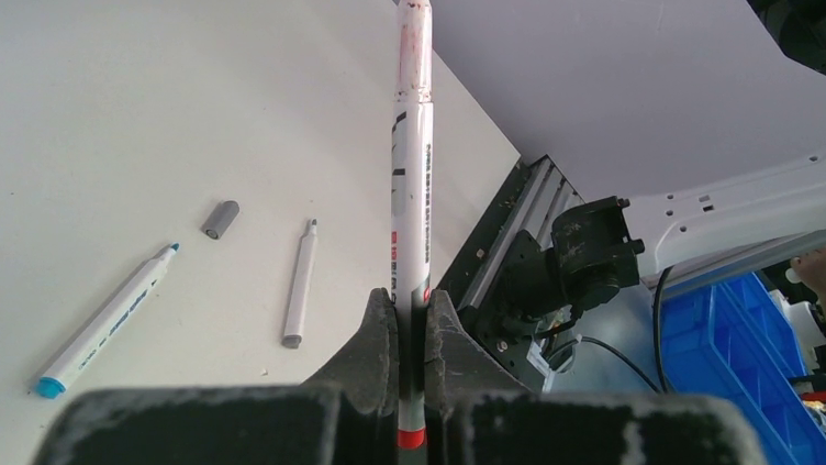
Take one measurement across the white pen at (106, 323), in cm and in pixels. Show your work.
Real span ≈ 11.0 cm
Opposite edges: (41, 395), (178, 246)
Span in the image = √((178 − 41)² + (395 − 246)²) = 202 px
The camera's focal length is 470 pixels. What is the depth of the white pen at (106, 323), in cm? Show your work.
Distance = focal length × real span / span in the image = 470 × 11.0 / 202 = 25.6 cm
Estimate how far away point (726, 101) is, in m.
0.630
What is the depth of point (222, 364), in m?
0.301
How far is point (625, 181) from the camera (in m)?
0.737
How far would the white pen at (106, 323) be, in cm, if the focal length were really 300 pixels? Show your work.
Distance = focal length × real span / span in the image = 300 × 11.0 / 202 = 16.3 cm
